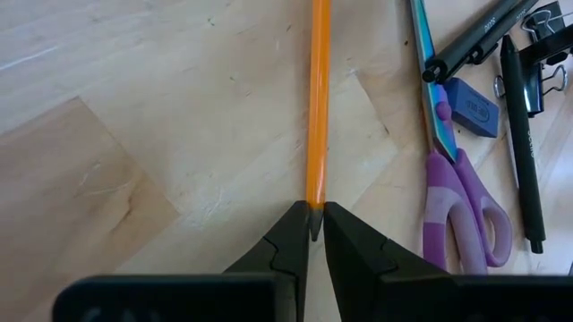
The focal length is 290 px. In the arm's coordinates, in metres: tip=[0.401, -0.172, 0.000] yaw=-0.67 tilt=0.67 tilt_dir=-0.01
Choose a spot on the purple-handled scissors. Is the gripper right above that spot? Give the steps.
Purple-handled scissors: pixel (461, 200)
Spot straight below the gripper: (306, 212)
Offset right in the image ≈ 0.083 m
Offset up in the image ≈ 0.002 m
Image right, in the arm's axes = (cos(yaw), sin(yaw)) = (cos(-0.67), sin(-0.67)) = (0.784, -0.621)
Image up, in the arm's axes = (-sin(yaw), cos(yaw)) = (0.621, 0.784)
Move = offset right × image right + offset up × image up = 0.083 × (0.784, -0.621) + 0.002 × (0.621, 0.784) = (0.066, -0.050) m
New position = tip + move = (0.401, -0.172) + (0.066, -0.050) = (0.467, -0.222) m
Distance to move = √(0.066² + (-0.050)²) = 0.083 m
Lined up (within 0.02 m)? 0.083 ≥ 0.02, so no
